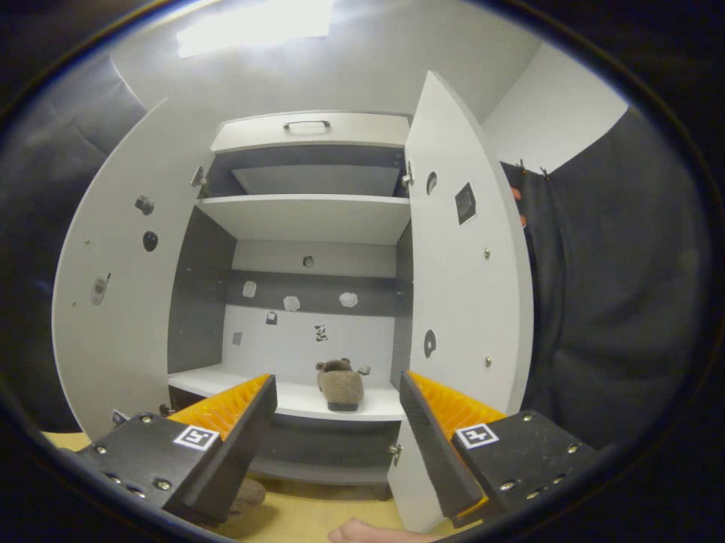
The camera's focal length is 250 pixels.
Straight-line distance, the spot at pixel <178, 403> to the shelf at <303, 400>: 29.8 centimeters.
A straight line from the spot at pixel <453, 351> to the spot at pixel <264, 267> would be 61.1 centimeters long.
The camera's distance to the shelf at <303, 400> comes out to 39.5 centimeters.
Seen from the camera, the spot at pixel <453, 351> lies at a depth of 22.2 centimeters.
Relative to the spot at pixel <178, 403>, the spot at pixel <383, 296> is further back by 33.4 centimeters.
Depth-wise, of the spot at pixel <215, 223> and the spot at pixel <264, 267>, the nearer is the spot at pixel <215, 223>.
